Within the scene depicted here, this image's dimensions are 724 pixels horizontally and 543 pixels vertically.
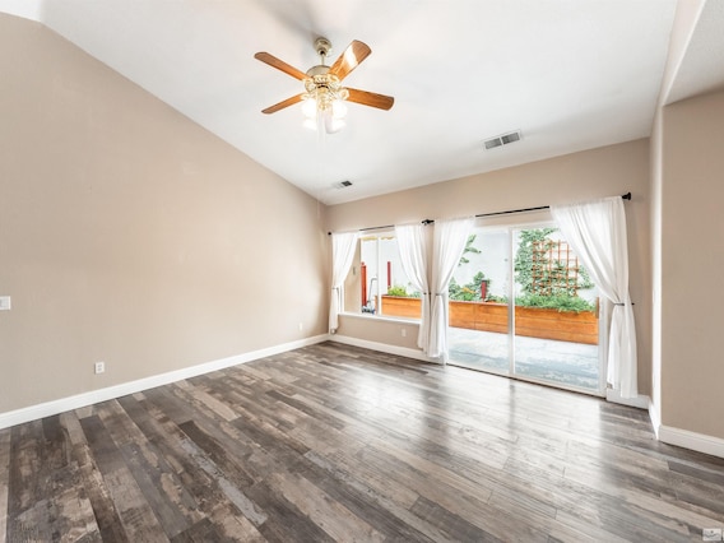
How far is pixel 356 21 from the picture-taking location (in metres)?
2.34

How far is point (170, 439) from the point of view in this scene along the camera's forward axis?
250cm

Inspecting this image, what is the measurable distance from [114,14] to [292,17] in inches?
70.4

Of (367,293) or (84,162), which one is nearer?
(84,162)

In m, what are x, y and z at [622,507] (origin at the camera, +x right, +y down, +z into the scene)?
(1.61, 1.47, 1.91)

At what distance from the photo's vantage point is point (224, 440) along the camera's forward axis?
2508 millimetres

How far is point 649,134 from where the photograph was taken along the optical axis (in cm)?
322

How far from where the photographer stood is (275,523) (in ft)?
5.57

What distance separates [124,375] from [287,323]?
246 centimetres

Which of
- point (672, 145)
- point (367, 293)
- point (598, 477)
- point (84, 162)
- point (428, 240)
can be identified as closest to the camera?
point (598, 477)

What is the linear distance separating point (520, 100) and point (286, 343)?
478 cm

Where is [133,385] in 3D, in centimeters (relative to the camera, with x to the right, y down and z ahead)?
(-279, 139, 339)

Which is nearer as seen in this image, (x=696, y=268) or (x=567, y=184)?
(x=696, y=268)

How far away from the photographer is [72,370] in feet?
9.79

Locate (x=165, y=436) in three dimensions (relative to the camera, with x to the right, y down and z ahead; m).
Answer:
(-1.79, 1.49, 2.54)

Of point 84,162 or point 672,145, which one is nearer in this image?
point 672,145

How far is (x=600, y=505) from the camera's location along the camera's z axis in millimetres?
1926

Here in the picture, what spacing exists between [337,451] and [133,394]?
2.72 m

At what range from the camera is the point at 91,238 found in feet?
10.2

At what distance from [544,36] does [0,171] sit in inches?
194

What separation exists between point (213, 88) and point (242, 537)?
13.6 ft

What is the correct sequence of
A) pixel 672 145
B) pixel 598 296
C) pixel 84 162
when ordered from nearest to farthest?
1. pixel 672 145
2. pixel 84 162
3. pixel 598 296

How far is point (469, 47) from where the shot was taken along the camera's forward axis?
96.7 inches
